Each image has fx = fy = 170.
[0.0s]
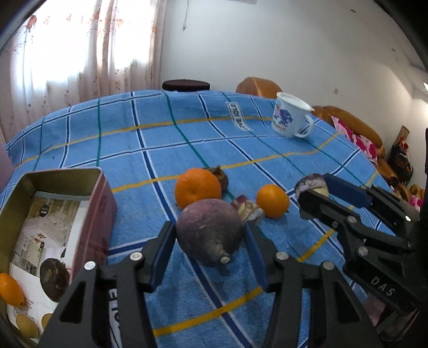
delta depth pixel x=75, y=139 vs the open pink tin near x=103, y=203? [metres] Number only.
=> 0.109
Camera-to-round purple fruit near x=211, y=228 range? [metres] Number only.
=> 0.101
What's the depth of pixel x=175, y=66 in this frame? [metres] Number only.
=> 1.924
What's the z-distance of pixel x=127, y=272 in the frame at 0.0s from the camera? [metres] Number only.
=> 0.061
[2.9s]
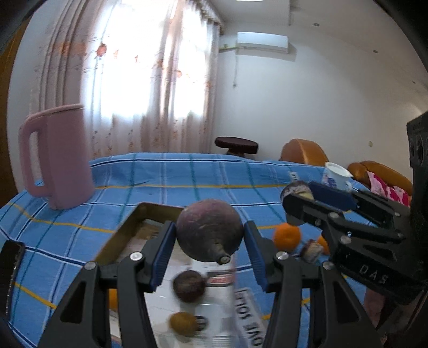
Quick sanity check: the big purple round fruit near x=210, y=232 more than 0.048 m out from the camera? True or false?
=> True
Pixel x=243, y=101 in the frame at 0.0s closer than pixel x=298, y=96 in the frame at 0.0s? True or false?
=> True
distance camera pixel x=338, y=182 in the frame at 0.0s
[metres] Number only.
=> 0.121
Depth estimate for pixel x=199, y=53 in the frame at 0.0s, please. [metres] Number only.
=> 1.789
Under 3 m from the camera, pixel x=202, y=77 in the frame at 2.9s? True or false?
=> True
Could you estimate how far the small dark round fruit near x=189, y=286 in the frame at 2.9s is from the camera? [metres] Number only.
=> 0.144
